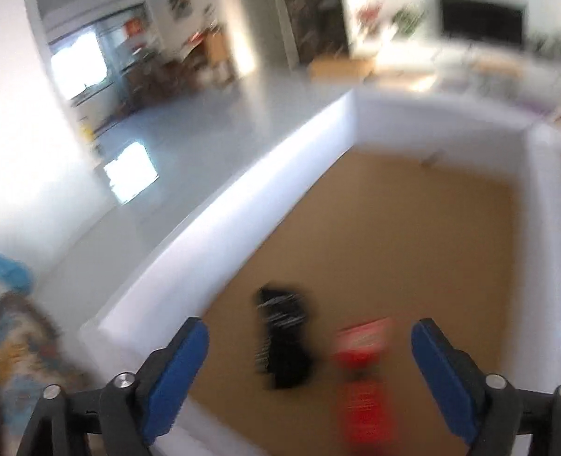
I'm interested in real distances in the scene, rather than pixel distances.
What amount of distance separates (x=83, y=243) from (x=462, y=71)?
3.735 m

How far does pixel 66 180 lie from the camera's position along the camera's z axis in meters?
1.626

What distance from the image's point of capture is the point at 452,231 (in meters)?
0.306

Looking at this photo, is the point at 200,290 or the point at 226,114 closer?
the point at 200,290

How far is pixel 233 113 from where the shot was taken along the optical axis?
2.779 meters

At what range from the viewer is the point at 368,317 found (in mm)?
255

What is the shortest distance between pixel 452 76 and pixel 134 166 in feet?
10.619

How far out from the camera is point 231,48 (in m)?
3.777

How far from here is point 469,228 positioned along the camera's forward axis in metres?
0.301

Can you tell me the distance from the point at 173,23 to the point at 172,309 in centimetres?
485.6

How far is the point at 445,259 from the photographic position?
11.04 inches

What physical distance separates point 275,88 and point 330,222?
3179 millimetres

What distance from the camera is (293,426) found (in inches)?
7.69

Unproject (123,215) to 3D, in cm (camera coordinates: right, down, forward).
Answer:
(-117.2, -10.6, 191.9)

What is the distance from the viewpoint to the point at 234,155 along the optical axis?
6.943 feet

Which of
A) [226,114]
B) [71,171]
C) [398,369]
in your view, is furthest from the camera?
[226,114]

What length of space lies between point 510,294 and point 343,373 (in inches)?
7.49

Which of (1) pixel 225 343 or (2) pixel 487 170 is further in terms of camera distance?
(2) pixel 487 170

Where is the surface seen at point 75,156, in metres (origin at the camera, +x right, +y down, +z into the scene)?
(-1.482, -0.526, 1.646)

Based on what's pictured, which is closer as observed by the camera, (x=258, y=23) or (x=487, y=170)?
(x=487, y=170)

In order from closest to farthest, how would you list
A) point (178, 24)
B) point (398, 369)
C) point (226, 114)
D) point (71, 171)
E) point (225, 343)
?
point (398, 369), point (225, 343), point (71, 171), point (226, 114), point (178, 24)

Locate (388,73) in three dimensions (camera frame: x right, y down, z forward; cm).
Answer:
(111.9, -168.9, 264.4)

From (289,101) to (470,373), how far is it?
9.526ft
